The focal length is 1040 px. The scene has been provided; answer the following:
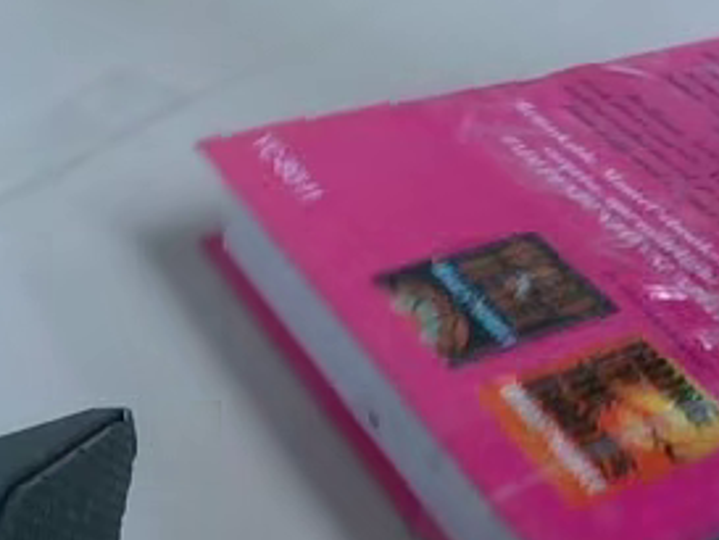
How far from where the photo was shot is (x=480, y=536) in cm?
17.7

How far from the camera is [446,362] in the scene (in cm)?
19.7

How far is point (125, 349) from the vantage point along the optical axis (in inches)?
8.75

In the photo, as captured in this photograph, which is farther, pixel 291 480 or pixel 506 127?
pixel 506 127

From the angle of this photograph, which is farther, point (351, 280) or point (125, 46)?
point (125, 46)

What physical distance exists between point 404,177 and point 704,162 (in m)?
0.082

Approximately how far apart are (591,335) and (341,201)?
0.066 m

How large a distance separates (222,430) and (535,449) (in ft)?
0.208

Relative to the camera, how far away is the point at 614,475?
17.7 centimetres

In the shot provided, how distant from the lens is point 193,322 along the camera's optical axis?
232 mm

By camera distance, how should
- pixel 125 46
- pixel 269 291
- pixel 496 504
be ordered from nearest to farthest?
pixel 496 504
pixel 269 291
pixel 125 46

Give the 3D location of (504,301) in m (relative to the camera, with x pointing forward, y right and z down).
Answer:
(0.214, 0.030, 0.007)

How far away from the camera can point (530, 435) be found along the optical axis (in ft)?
0.601

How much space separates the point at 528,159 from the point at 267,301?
75 mm

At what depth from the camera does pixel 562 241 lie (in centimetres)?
23.3

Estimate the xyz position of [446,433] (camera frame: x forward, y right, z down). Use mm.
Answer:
(183, 15, 29)

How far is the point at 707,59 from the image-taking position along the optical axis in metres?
0.322

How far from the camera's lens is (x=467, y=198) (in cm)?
24.4

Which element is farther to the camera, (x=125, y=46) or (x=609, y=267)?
(x=125, y=46)

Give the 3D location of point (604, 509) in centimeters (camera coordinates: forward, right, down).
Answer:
(17.1, 4.1, 4.0)

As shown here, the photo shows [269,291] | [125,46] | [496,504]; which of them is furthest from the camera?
[125,46]

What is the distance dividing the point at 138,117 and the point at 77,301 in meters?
0.088

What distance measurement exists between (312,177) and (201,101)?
8.5cm
